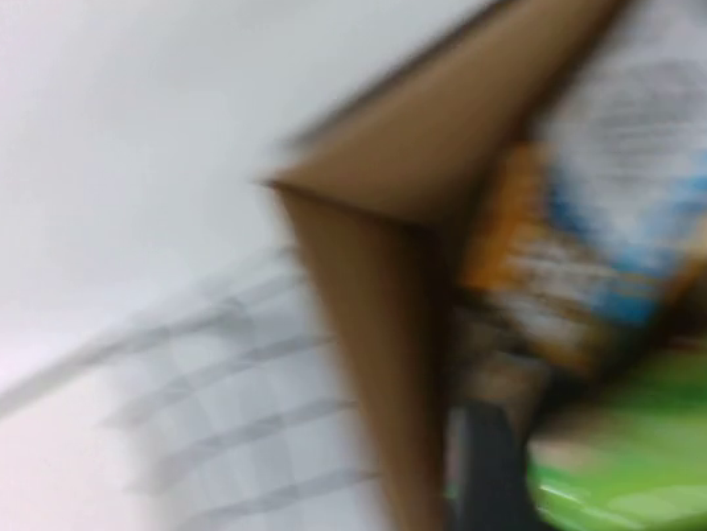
est. distance the point at x=160, y=192 to the green bag @ x=654, y=472: 25.0 centimetres
the green bag @ x=654, y=472 distance from viewpoint: 25.9 centimetres
camera range to the point at x=415, y=17: 30.9 centimetres
